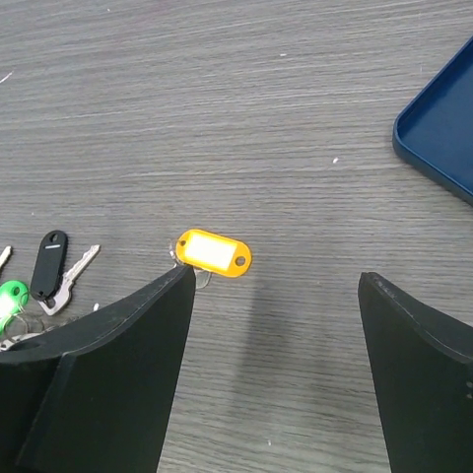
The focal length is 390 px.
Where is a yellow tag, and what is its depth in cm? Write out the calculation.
Location: (199, 248)
Endpoints: (208, 270), (218, 236)
Apparent size = sqrt((218 - 208)^2 + (270 - 236)^2) = 35 px
True size: about 2.1 cm
Depth = focal length * true size / apparent size = 390 * 2.1 / 35 = 23.4 cm
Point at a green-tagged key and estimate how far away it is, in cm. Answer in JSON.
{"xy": [9, 300], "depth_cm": 25.4}
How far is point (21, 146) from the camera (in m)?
0.30
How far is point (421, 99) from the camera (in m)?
0.21
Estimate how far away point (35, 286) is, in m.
0.25
